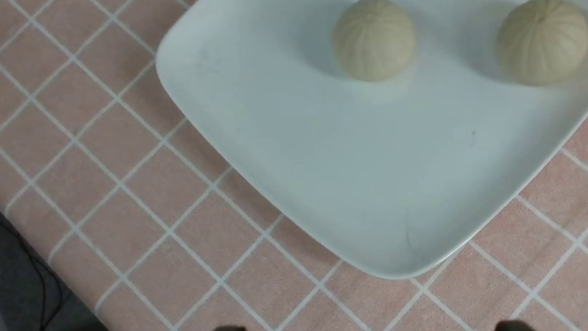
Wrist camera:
(1) Does the camera see the spot at (483,327) at a greater distance than the spot at (215,91)?
A) No B) Yes
Solution: A
(2) Find the depth of the spot at (489,80).
A) 105 inches B) 30 inches C) 56 inches D) 16 inches
Solution: D
(3) For this image, is the plate at (385,168) less than 22 inches away from the camera?
A) Yes B) No
Solution: A
(4) Distance, the spot at (501,89) to the spot at (446,147)? No need to be exact.
Solution: 2 inches
